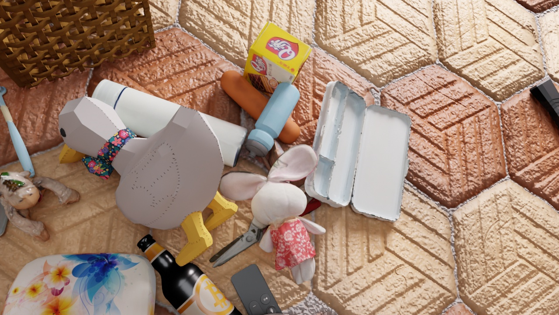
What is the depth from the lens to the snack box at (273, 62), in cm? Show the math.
Edge pixels: (290, 34), (257, 88)
Physical size across the line of sight ≈ 10.5 cm
Size in the image = √((290 - 257)² + (88 - 34)²) = 63 px
Focal length ≈ 400 px
Distance = focal length × physical size / size in the image = 400 × 10.5 / 63 = 66.7 cm
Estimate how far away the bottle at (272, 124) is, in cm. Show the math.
Edge pixels: (292, 85), (250, 157)
Physical size across the line of sight ≈ 12.8 cm
Size in the image = √((292 - 250)² + (157 - 85)²) = 83 px
Distance = focal length × physical size / size in the image = 400 × 12.8 / 83 = 61.7 cm
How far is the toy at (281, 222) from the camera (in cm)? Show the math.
Edge pixels: (297, 144), (297, 284)
Physical size across the line of sight ≈ 20.4 cm
Size in the image = 284 - 144 = 140 px
Distance = focal length × physical size / size in the image = 400 × 20.4 / 140 = 58.3 cm
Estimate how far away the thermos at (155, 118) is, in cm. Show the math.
Edge pixels: (92, 95), (241, 148)
Physical size across the line of sight ≈ 24.3 cm
Size in the image = √((241 - 92)² + (148 - 95)²) = 158 px
Distance = focal length × physical size / size in the image = 400 × 24.3 / 158 = 61.5 cm
